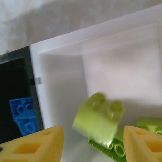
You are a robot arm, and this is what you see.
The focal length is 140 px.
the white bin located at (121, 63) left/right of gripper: Right.
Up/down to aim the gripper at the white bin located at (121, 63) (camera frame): Up.
